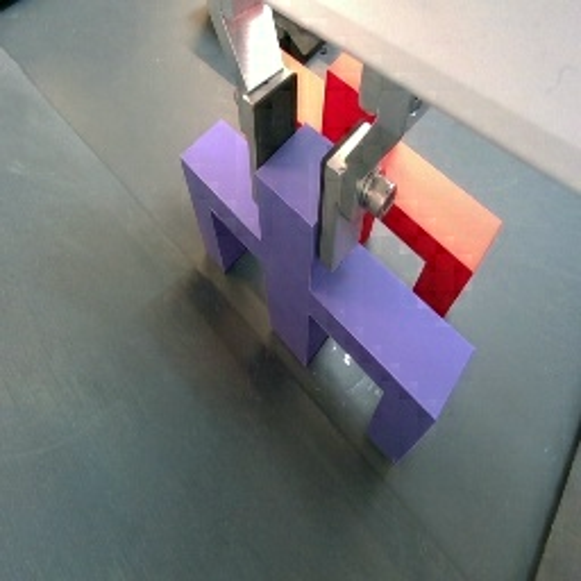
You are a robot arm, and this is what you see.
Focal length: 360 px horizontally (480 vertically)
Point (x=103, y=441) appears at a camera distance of 19.6 centimeters.
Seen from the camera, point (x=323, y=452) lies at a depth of 19.6 centimeters.
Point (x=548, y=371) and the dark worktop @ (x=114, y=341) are 26.6 centimeters apart.
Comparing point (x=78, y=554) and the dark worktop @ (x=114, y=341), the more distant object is the dark worktop @ (x=114, y=341).
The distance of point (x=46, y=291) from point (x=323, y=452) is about 18.9 centimeters.
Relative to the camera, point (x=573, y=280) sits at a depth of 23.8 centimeters.
